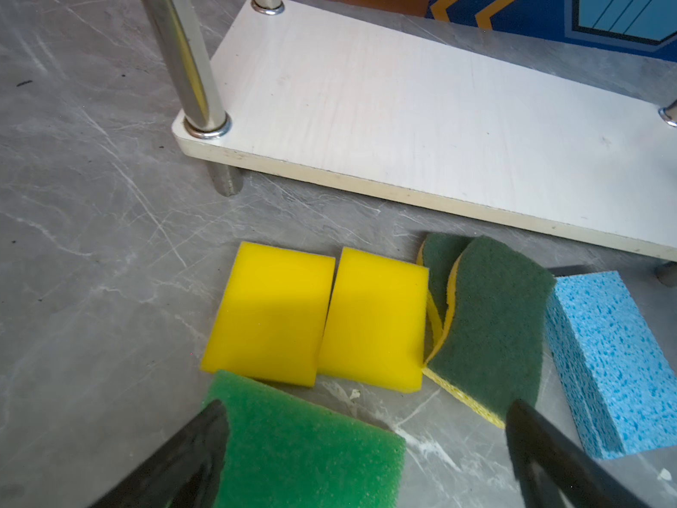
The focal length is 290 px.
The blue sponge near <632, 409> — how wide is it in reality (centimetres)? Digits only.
8.3
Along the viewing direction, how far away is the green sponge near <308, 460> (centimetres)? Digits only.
15.1
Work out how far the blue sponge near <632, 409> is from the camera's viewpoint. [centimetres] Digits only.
21.1
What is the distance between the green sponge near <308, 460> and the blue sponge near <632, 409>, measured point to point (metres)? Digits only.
0.232
